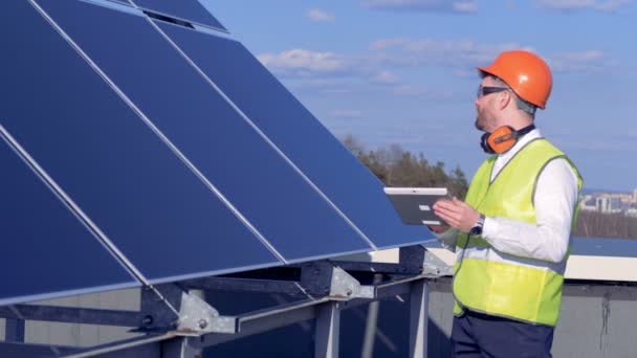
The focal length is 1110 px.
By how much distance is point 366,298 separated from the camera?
272 inches

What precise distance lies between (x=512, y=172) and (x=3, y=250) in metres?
2.56

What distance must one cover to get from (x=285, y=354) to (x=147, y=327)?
19.4 feet

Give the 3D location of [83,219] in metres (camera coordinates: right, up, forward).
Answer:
(-0.90, -0.15, 4.24)

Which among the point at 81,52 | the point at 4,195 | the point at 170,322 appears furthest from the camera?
the point at 81,52

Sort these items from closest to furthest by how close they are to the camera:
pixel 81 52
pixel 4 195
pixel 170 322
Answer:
1. pixel 4 195
2. pixel 170 322
3. pixel 81 52

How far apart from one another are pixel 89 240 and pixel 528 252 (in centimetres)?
202

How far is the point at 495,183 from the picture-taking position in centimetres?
544

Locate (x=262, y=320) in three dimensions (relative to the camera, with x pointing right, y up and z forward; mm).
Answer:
(-283, -716, 5594)

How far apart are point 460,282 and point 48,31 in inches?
94.1

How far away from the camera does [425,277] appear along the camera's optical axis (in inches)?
332

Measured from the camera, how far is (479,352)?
5527 millimetres

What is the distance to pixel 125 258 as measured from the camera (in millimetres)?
4223

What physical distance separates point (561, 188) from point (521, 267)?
0.43 m

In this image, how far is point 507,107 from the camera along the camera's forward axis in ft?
17.8

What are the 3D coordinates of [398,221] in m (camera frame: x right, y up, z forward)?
(0.58, -0.31, 8.08)

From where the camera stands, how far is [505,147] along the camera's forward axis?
5438 millimetres

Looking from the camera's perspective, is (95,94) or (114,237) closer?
(114,237)

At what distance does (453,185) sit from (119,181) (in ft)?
170

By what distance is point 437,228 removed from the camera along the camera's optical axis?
5.62 meters

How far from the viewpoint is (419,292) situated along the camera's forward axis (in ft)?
27.9

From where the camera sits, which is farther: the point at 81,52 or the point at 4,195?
the point at 81,52
